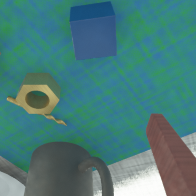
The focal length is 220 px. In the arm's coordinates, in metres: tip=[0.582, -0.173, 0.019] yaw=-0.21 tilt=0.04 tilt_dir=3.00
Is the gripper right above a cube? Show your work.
Cube: at (93, 30)
Going straight down, the gripper lands at: (70, 53)
Offset right in the picture ≈ 0.014 m
Offset up in the picture ≈ 0.033 m
Picture right, in the arm's axes = (cos(yaw), sin(yaw)) = (cos(-0.21), sin(-0.21)) = (0.978, -0.208)
Picture up, in the arm's axes = (-sin(yaw), cos(yaw)) = (0.208, 0.978)
Move = offset right × picture right + offset up × picture up = 0.014 × (0.978, -0.208) + 0.033 × (0.208, 0.978) = (0.021, 0.029) m
New position = tip + move = (0.582, -0.173) + (0.021, 0.029) = (0.603, -0.144) m
Length of the move = √(0.021² + 0.029²) = 0.036 m
Lined up (within 0.02 m)? 0.036 ≥ 0.02, so no
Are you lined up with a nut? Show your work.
Nut: at (37, 101)
Going straight down, the gripper lands at: (70, 53)
Offset right in the picture ≈ -0.028 m
Offset up in the picture ≈ -0.045 m
Picture right, in the arm's axes = (cos(yaw), sin(yaw)) = (cos(-0.21), sin(-0.21)) = (0.978, -0.208)
Picture up, in the arm's axes = (-sin(yaw), cos(yaw)) = (0.208, 0.978)
Move = offset right × picture right + offset up × picture up = -0.028 × (0.978, -0.208) + (-0.045) × (0.208, 0.978) = (-0.037, -0.038) m
New position = tip + move = (0.582, -0.173) + (-0.037, -0.038) = (0.545, -0.211) m
Length of the move = √((-0.037)² + (-0.038)²) = 0.053 m
Lined up (within 0.02 m)? 0.053 ≥ 0.02, so no
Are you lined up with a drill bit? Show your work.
Drill bit: at (46, 115)
Going straight down, the gripper lands at: (70, 53)
Offset right in the picture ≈ -0.022 m
Offset up in the picture ≈ -0.067 m
Picture right, in the arm's axes = (cos(yaw), sin(yaw)) = (cos(-0.21), sin(-0.21)) = (0.978, -0.208)
Picture up, in the arm's axes = (-sin(yaw), cos(yaw)) = (0.208, 0.978)
Move = offset right × picture right + offset up × picture up = -0.022 × (0.978, -0.208) + (-0.067) × (0.208, 0.978) = (-0.035, -0.061) m
New position = tip + move = (0.582, -0.173) + (-0.035, -0.061) = (0.547, -0.234) m
Length of the move = √((-0.035)² + (-0.061)²) = 0.070 m
Lined up (within 0.02 m)? 0.070 ≥ 0.02, so no
